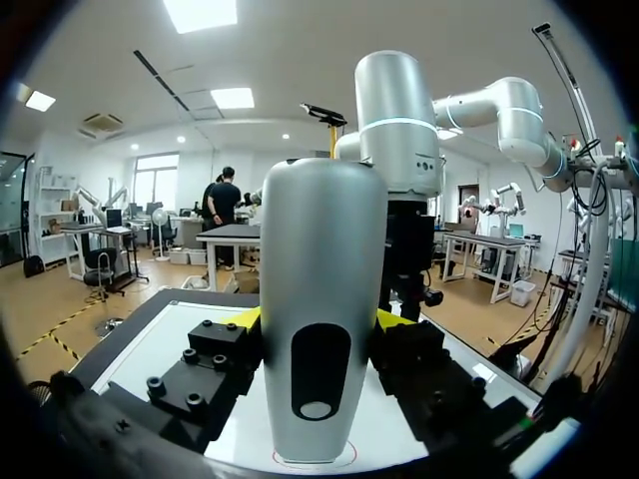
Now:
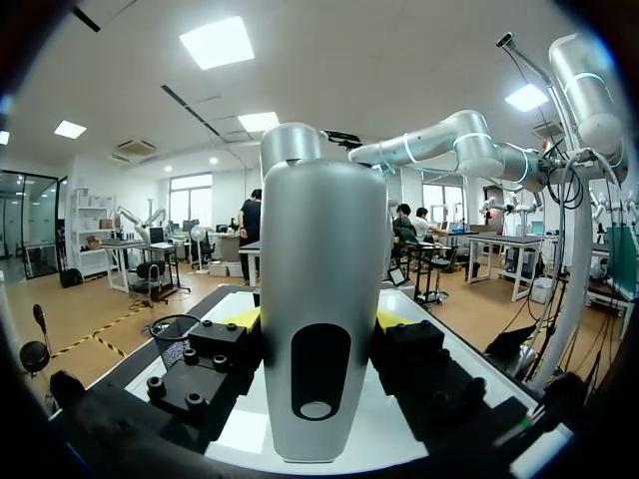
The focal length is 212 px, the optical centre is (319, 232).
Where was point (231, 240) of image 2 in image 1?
[193, 226]
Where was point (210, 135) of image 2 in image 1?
[179, 110]
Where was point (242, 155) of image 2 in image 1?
[211, 134]
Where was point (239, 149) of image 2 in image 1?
[208, 127]
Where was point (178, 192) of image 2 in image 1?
[143, 172]
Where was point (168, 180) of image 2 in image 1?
[134, 159]
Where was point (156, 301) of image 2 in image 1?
[112, 293]
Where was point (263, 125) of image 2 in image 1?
[236, 101]
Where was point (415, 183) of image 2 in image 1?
hidden
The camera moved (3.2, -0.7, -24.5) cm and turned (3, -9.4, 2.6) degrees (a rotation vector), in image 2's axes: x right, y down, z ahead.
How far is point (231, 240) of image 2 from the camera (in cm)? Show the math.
In image 1: (193, 226)
Lens distortion: too large to triangulate
Depth: about 390.2 cm
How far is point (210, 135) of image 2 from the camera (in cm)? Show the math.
In image 1: (179, 110)
Lens distortion: too large to triangulate
Depth: about 320.3 cm
